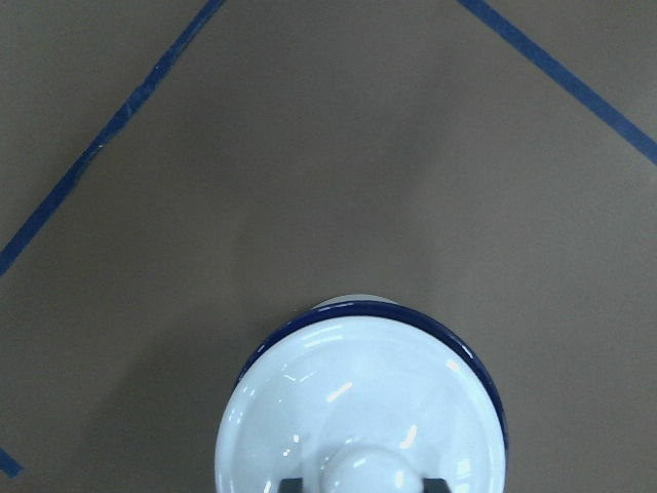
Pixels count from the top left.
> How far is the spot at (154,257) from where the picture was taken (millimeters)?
About 305 mm.
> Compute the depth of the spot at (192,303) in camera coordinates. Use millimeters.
About 305 mm.
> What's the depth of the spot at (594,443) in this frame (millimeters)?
About 298 mm.
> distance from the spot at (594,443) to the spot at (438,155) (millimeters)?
About 205 mm.
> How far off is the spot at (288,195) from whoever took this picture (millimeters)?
About 302 mm.
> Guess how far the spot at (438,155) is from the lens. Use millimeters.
About 298 mm.
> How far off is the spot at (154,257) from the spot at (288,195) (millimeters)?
About 95 mm.
